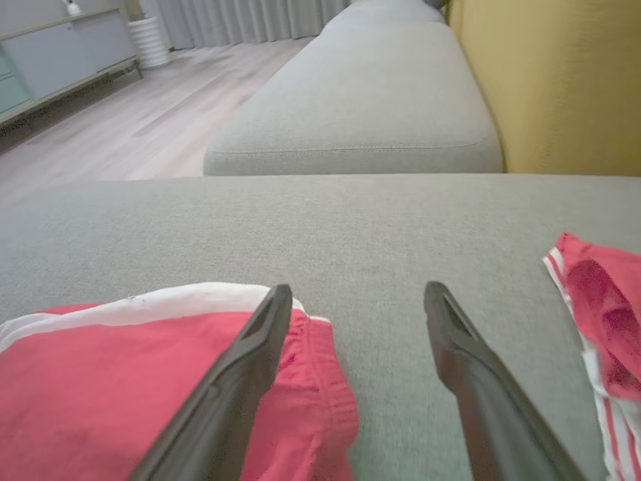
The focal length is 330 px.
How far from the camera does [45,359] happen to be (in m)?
0.197

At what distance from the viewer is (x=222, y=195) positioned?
0.420m

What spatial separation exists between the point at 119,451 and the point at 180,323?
8.1cm

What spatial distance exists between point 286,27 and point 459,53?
3025mm

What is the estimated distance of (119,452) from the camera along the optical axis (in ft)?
0.464

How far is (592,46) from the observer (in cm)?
36.0

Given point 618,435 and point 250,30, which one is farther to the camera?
point 250,30

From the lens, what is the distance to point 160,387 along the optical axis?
175 millimetres

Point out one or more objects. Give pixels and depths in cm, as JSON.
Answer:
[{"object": "yellow backrest", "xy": [606, 80], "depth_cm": 36.8}]

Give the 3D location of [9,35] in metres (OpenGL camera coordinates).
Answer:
(-1.693, 1.116, -1.927)

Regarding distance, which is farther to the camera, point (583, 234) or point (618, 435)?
point (583, 234)

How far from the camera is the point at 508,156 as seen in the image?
1.775 feet

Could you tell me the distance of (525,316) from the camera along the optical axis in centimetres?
20.8

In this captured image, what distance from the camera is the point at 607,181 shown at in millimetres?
345

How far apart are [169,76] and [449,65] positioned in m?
2.623

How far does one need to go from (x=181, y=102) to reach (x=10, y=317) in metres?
2.166

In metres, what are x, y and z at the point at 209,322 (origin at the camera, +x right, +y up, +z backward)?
(-0.068, -0.051, -0.207)

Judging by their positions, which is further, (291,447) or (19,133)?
(19,133)
